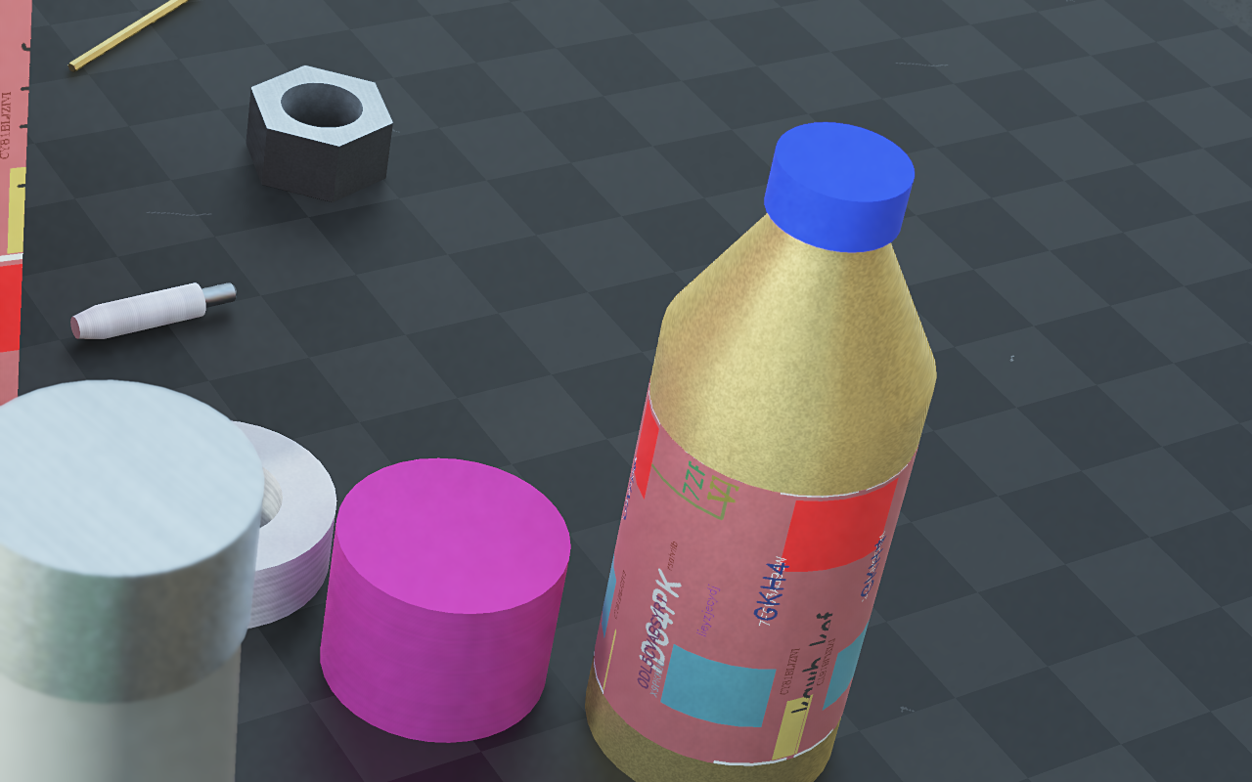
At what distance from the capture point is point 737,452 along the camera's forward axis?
621 millimetres

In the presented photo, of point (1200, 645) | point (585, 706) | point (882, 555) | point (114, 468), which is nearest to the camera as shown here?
point (114, 468)

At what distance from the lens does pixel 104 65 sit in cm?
89.7

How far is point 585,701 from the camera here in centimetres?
70.5

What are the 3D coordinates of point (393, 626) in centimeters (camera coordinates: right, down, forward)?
(-5.4, 5.5, 66.7)

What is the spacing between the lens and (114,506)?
0.921 feet

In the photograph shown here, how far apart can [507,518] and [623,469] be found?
9.4 cm

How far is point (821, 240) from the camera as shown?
603 millimetres

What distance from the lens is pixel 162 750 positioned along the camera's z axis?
0.291m

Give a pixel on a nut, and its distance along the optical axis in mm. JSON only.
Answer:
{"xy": [318, 133], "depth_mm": 848}

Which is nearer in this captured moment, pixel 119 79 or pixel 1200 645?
pixel 1200 645

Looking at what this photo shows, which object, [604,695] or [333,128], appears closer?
[604,695]

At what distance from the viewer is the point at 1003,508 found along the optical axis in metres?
0.792

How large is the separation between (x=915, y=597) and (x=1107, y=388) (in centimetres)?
12.3

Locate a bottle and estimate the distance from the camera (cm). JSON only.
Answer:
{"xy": [767, 480], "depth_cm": 62.2}

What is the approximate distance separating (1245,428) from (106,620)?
1.999ft

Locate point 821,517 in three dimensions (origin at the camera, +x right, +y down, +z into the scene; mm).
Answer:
(43, 28, 629)

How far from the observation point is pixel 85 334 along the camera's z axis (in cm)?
78.1

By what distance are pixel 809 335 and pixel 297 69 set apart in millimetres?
310
